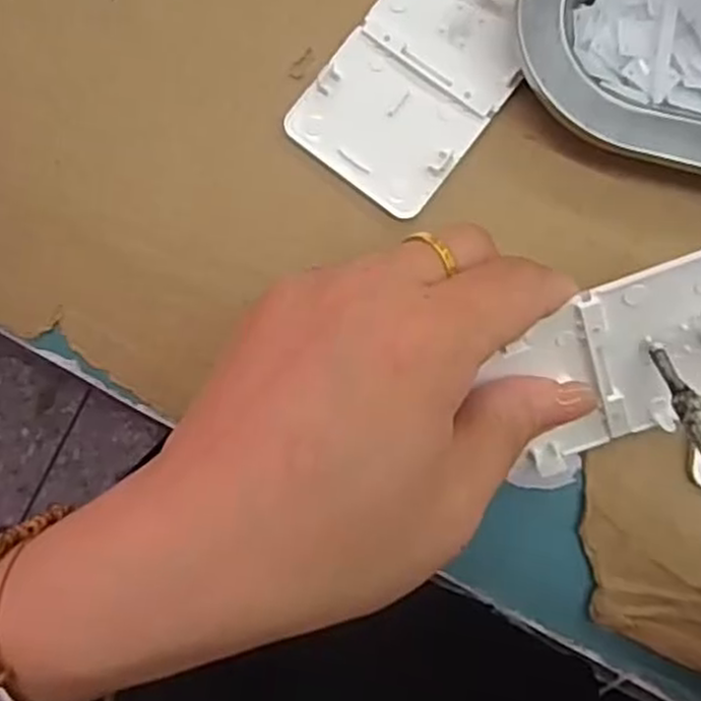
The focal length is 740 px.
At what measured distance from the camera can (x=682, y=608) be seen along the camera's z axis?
233 mm

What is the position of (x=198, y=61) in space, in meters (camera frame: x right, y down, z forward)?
(-0.051, -0.097, 0.230)

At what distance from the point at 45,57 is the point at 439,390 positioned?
17.4 centimetres

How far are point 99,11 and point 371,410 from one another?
170 millimetres

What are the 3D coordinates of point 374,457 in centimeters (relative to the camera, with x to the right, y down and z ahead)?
(0.4, 2.1, 16.2)

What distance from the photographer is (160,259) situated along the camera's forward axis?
0.749 feet

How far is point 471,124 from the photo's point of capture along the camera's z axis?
22.7 cm

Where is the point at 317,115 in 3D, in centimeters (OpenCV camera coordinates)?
(-1.1, -7.7, 22.7)

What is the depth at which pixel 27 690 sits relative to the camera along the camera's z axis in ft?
0.555

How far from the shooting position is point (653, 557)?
232 mm

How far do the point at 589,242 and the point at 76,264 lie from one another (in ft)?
0.536

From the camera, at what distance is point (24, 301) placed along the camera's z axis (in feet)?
0.759

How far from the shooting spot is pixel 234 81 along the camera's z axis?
23.0 cm

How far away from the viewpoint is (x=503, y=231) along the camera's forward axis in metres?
0.232

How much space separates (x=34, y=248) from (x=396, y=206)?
11.9cm

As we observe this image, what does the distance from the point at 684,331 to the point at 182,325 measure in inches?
5.69

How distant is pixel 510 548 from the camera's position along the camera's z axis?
236 mm

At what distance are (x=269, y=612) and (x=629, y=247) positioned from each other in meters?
0.153
